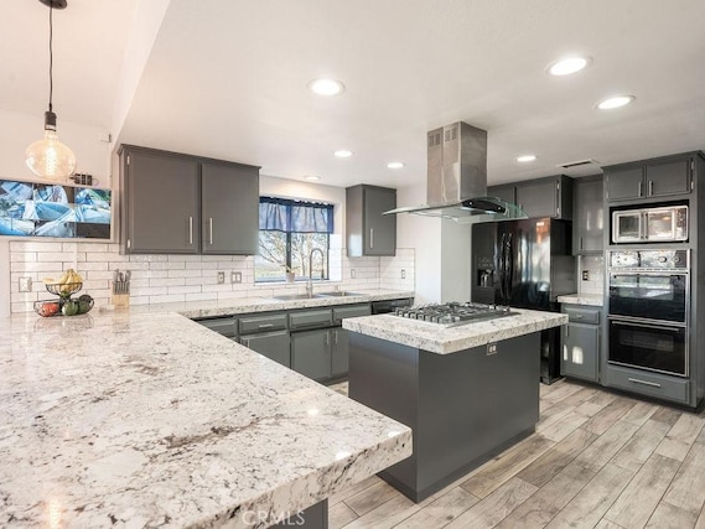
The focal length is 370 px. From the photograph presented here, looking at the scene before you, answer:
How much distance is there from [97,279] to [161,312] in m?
0.80

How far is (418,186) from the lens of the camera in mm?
4507

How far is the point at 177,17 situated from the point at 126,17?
28.0 inches

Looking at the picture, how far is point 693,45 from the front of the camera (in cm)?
155

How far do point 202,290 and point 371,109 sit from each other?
7.79ft

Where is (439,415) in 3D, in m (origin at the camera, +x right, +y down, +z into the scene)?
(0.49, 0.86, 2.07)

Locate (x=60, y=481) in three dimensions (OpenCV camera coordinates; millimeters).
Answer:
(-478, 354, 593)

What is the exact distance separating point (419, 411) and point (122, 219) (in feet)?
8.80

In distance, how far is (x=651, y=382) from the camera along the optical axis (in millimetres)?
3330

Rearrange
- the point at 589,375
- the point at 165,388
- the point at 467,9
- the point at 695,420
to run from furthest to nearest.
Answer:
the point at 589,375, the point at 695,420, the point at 467,9, the point at 165,388

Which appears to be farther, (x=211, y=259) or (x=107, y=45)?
(x=211, y=259)

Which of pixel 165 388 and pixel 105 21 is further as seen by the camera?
pixel 105 21

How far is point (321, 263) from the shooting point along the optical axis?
4.57 metres

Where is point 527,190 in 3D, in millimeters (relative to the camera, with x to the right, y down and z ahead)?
(1994, -849, 4197)

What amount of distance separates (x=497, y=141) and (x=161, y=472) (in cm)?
291

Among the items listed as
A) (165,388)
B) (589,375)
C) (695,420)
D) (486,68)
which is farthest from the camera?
(589,375)

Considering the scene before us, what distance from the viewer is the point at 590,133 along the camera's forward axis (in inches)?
104

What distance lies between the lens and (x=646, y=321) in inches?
133

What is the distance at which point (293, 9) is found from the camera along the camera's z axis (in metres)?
1.31

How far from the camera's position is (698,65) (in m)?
1.70

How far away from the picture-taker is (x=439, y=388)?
6.79 ft

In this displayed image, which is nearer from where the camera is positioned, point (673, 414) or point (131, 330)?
point (131, 330)

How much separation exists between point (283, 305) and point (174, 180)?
1.41 meters
